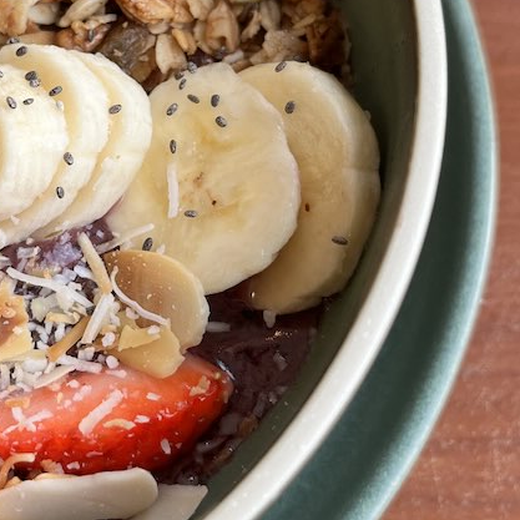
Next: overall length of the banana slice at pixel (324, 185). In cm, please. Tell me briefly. The real-world length of the banana slice at pixel (324, 185) comes to approximately 3.3 cm.
